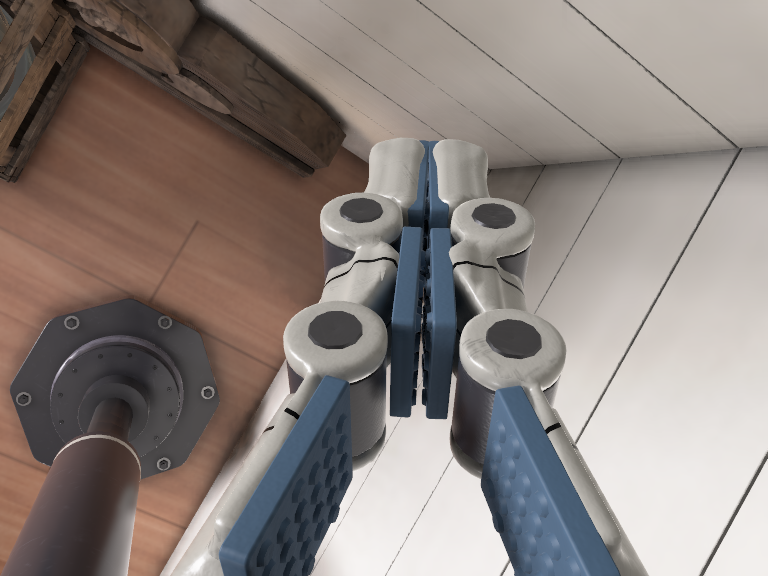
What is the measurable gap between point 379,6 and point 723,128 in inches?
13.35

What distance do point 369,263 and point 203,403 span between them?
4.264 ft

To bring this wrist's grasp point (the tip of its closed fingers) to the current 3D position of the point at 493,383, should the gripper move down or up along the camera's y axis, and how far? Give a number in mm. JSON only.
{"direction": "down", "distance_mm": 26}

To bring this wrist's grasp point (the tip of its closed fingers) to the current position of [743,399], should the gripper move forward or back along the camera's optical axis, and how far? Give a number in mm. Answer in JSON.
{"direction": "forward", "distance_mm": 285}

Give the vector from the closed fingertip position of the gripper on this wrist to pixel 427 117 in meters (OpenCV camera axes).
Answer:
(0.050, -0.218, 0.769)

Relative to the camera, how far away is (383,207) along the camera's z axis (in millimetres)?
121

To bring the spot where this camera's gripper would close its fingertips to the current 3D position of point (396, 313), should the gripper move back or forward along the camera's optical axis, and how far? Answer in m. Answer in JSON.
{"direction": "back", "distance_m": 0.039}

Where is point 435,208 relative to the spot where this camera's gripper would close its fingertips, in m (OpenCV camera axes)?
(0.001, -0.001, -0.015)

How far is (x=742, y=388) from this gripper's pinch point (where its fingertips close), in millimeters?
373

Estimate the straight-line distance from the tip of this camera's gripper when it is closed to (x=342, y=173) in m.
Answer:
1.291

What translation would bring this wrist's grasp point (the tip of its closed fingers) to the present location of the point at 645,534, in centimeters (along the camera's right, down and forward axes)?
(16.2, 17.4, 29.7)

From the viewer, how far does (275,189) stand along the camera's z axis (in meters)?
1.370

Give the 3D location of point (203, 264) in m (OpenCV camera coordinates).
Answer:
(-0.363, -0.047, 1.348)

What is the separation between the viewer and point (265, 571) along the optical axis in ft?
0.244

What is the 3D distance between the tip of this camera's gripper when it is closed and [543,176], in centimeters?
72.0

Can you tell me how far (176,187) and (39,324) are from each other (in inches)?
14.43

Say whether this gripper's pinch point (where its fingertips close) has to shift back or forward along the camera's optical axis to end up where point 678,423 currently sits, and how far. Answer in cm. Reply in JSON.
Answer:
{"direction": "forward", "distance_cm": 31.9}

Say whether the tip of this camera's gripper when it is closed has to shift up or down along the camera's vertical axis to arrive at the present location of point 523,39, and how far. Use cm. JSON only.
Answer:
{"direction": "up", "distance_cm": 19.7}

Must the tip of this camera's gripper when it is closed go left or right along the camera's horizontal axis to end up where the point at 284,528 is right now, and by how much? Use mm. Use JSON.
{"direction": "left", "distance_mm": 20}

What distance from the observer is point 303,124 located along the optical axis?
110.3 cm
